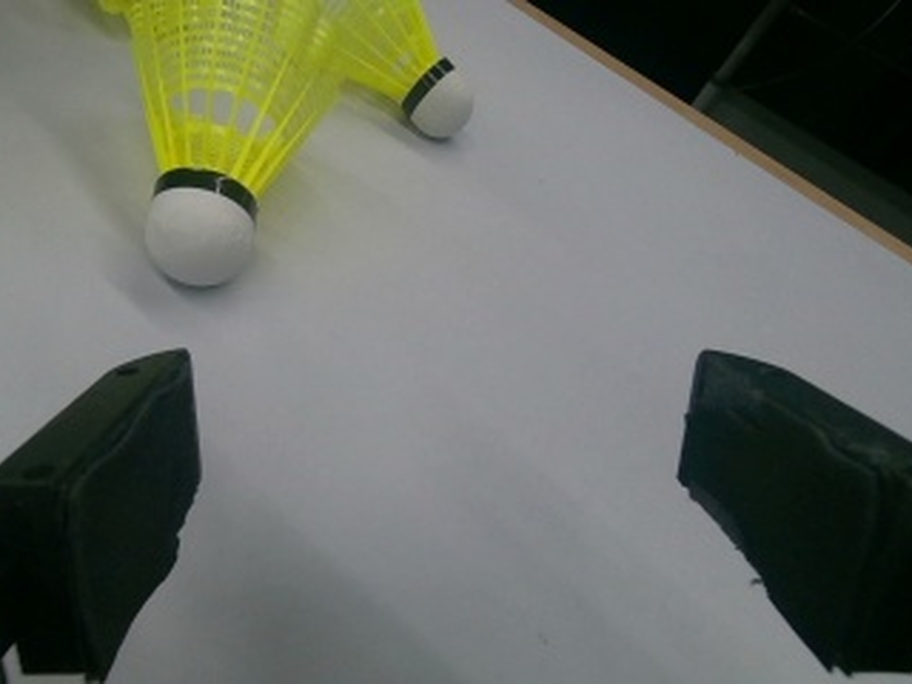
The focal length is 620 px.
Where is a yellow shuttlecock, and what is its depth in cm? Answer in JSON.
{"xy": [397, 64], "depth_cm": 24.2}
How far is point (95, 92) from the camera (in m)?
0.207
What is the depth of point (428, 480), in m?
0.151
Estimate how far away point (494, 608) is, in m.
0.134
